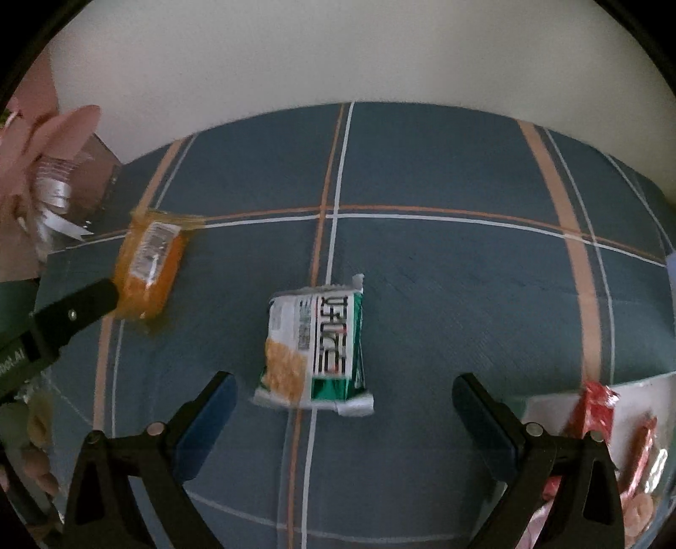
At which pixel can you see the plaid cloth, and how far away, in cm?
(444,270), 15.7 cm

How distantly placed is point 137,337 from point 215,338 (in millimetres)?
94

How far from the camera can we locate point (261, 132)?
0.226 meters

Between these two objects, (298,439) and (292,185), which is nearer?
(298,439)

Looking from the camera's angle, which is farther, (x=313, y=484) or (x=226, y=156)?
(x=226, y=156)

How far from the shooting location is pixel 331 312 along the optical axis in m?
0.132

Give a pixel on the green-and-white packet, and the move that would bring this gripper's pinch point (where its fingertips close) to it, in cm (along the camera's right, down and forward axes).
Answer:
[317, 351], offset (-1.4, -1.0, -0.2)

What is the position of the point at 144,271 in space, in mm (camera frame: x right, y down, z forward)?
(-150, -19, 154)

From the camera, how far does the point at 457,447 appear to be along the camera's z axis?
125 mm

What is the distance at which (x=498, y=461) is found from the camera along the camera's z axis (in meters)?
0.062

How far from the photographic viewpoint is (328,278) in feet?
0.545

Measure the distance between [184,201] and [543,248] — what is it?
32.0 cm

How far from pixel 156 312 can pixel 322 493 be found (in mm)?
185

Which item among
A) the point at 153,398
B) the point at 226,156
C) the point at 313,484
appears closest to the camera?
the point at 313,484

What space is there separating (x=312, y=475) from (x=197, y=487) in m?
0.096

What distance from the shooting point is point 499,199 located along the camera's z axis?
0.168 meters

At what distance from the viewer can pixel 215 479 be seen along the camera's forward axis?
0.135m

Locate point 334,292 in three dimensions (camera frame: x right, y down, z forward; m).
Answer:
(-0.004, -0.003, 0.136)

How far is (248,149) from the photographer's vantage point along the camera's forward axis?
8.66 inches
